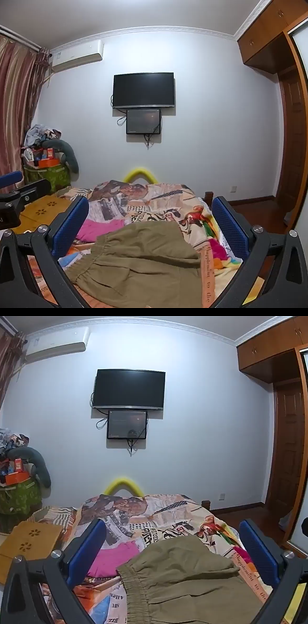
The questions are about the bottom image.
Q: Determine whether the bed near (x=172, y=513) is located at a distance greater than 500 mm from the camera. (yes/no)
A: Yes.
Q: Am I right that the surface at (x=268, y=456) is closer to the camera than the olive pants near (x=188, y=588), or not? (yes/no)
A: No.
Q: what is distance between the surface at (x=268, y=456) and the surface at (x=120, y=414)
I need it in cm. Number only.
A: 219.5
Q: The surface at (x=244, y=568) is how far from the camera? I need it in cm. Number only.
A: 43.5
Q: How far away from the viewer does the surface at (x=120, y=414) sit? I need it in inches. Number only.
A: 59.5
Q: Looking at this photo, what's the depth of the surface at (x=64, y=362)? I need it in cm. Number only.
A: 133.3
